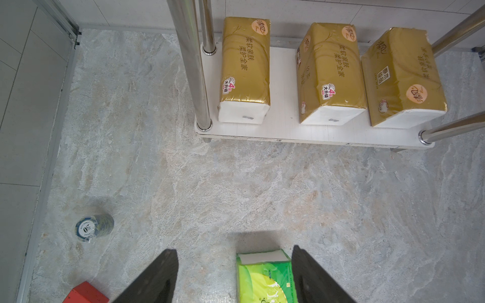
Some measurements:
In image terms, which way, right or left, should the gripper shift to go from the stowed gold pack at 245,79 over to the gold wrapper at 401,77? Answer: right
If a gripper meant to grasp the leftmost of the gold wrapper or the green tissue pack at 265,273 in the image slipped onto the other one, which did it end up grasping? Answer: the gold wrapper
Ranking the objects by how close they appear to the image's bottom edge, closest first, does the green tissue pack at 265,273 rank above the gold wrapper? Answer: yes
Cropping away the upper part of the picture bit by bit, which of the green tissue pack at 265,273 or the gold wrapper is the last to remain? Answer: the green tissue pack
